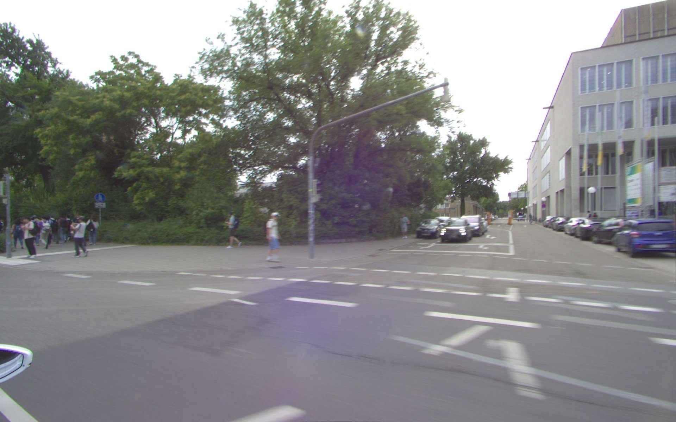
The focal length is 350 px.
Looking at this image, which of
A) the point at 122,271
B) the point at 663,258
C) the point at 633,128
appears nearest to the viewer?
the point at 122,271

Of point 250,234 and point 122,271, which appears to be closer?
point 122,271

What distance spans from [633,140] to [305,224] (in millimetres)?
37457

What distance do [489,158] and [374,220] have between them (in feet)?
164

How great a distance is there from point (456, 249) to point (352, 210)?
293 inches

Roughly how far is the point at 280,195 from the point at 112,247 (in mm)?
9587

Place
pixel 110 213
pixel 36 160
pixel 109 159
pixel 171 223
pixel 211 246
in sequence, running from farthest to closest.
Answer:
pixel 36 160 > pixel 109 159 > pixel 110 213 > pixel 171 223 > pixel 211 246

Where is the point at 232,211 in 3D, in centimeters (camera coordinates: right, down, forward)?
(-608, -31, 1987)

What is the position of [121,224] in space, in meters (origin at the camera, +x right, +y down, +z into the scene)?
(-13.36, 0.43, 21.30)

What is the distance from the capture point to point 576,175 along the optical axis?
38.7 metres

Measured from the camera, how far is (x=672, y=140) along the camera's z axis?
3588 centimetres

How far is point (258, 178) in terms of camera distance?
24.1m

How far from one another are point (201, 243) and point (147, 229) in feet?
12.8

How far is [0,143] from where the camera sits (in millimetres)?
28418

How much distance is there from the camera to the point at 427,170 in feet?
114

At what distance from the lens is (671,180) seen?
54.1 feet

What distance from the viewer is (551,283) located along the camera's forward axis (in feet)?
27.3

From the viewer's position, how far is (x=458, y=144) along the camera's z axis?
7259 centimetres

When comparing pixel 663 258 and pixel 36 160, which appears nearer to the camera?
pixel 663 258

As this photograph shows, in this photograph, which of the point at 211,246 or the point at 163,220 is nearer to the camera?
the point at 211,246

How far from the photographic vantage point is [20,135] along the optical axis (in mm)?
29074

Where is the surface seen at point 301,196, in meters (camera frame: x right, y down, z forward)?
(-2.30, -1.25, 21.67)

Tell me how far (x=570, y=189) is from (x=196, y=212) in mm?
44426
